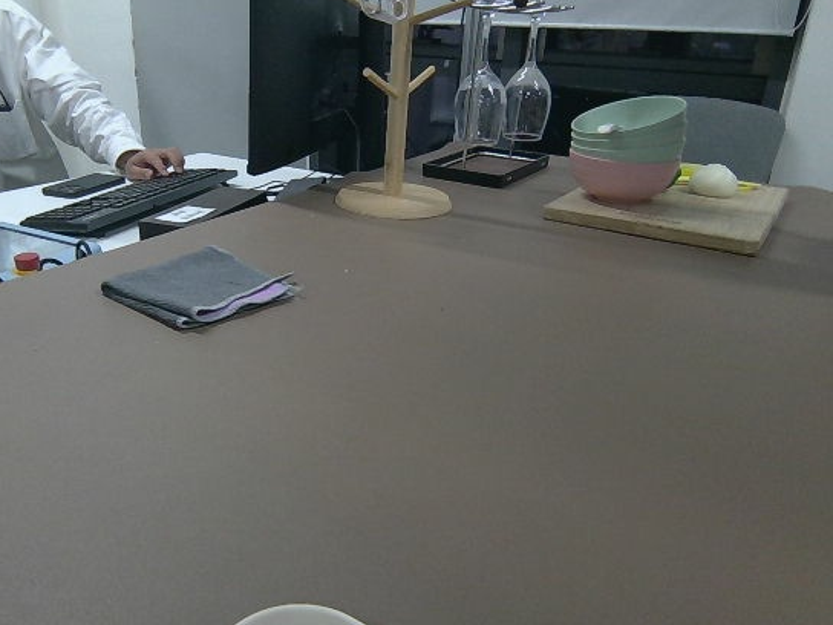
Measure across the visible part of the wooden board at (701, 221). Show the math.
Actual span ≈ 23.2 cm
Edges: (573, 223), (774, 220)
Span in pixels = √((774 - 573)² + (223 - 220)²) = 201 px
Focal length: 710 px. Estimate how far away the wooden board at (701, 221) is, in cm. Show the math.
Distance from the camera = focal length × actual span / span in pixels = 710 × 23.2 / 201 = 82.0 cm
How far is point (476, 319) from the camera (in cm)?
58.3
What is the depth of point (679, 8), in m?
2.095
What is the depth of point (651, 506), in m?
0.365
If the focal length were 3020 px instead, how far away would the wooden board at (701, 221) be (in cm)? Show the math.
Distance from the camera = focal length × actual span / span in pixels = 3020 × 23.2 / 201 = 348.6 cm
